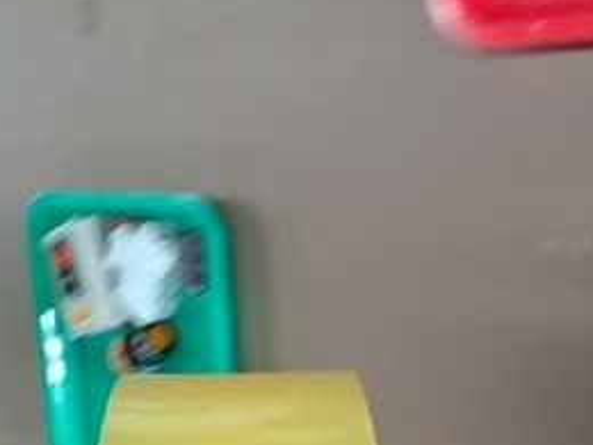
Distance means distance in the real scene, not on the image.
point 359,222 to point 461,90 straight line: 12.2 cm.
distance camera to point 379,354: 64.7 cm.
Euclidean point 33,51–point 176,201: 25.9 cm.
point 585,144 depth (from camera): 53.2 cm.
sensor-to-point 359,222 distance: 64.6 cm.
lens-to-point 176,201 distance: 72.4 cm.
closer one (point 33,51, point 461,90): Point 461,90.
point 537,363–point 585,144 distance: 14.2 cm.
